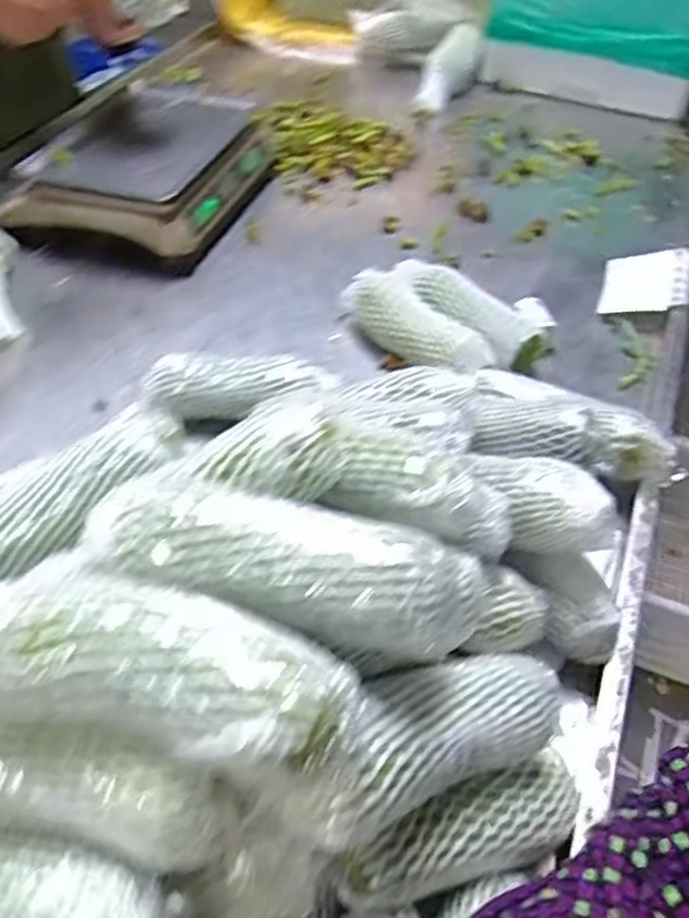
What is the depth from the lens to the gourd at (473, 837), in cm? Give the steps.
Edges: (338, 886), (577, 791)
Real span across the line of sight ≈ 17.1 cm
Apparent span = √((577 - 338)² + (886 - 791)²) = 257 px
Focal length ≈ 700 px
Distance = focal length · real span / apparent span = 700 · 17.1 / 257 = 46.6 cm
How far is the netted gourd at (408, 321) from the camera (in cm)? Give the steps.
Edges: (353, 277), (480, 368)
Real span across the line of sight ≈ 19.6 cm
Apparent span = √((480 - 353)² + (368 - 277)²) = 156 px
Distance = focal length · real span / apparent span = 700 · 19.6 / 156 = 87.9 cm
